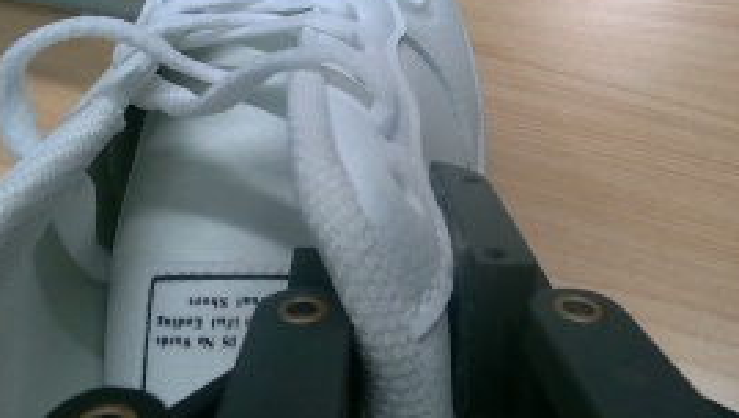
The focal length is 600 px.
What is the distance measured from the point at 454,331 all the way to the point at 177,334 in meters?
0.04

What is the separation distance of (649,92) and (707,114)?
0.074 feet

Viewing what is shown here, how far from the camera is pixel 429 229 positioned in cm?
8.7

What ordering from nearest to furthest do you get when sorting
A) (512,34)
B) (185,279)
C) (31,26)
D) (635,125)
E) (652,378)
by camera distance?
(652,378) < (185,279) < (635,125) < (512,34) < (31,26)

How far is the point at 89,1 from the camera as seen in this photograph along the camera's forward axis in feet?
0.97

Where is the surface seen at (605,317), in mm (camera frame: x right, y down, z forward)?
(28, 13, 71)

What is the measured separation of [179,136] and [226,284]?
0.03 meters

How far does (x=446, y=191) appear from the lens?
9.7 centimetres

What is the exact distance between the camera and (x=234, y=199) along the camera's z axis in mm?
108

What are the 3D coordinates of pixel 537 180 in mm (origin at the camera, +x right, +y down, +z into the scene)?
(62, -11, 225)

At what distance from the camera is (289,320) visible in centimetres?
7.1

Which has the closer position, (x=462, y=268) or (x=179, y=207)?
(x=462, y=268)

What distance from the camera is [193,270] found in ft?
0.33

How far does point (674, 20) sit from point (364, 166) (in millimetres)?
235

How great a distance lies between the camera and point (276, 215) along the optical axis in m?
0.11

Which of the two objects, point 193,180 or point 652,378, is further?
point 193,180

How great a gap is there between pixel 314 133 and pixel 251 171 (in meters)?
0.03

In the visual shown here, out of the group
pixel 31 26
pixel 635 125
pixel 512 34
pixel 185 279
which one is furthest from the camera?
pixel 31 26

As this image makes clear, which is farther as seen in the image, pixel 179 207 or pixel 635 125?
pixel 635 125

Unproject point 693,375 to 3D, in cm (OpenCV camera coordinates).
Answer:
(9.7, 5.0, 18.4)

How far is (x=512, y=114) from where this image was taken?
0.795 ft

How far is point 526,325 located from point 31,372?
2.71 inches

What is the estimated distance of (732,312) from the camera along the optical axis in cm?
19.3
